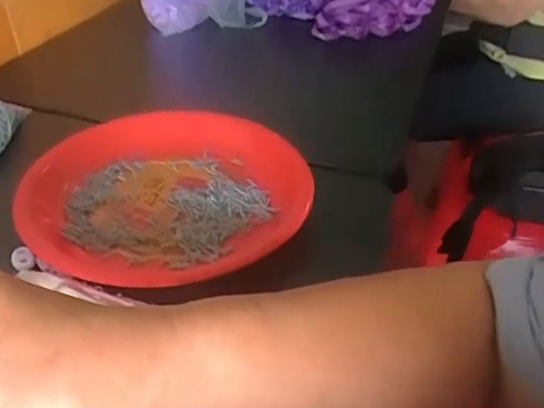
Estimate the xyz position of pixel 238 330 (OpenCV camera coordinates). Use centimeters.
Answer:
(-1.5, 5.7, 25.2)

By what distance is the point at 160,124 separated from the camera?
52.7cm

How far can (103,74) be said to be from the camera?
0.866m

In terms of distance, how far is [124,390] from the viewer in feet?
0.685

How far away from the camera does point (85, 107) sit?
0.913 m

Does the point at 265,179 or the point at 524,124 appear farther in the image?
the point at 524,124

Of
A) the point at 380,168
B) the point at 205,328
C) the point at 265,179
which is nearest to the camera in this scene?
the point at 205,328

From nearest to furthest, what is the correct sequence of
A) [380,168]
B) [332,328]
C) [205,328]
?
[205,328], [332,328], [380,168]

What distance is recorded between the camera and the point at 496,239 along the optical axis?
91.3 centimetres

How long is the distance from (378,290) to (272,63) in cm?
62.1

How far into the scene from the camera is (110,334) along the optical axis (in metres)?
0.213

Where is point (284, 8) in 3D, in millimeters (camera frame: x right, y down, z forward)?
(17, -268, 766)

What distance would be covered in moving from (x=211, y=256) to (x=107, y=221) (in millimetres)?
93

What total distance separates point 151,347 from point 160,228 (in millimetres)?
220

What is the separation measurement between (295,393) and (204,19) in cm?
61.5

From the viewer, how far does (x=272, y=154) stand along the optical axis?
49.9 cm

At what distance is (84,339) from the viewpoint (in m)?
0.203

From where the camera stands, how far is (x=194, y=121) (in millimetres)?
526

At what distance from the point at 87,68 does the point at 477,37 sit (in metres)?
0.786

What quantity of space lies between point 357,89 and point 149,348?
2.355 ft

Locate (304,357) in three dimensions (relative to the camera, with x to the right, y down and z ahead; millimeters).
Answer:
(15, 73, 266)

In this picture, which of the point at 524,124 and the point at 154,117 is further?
the point at 524,124

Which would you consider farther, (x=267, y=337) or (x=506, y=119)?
(x=506, y=119)
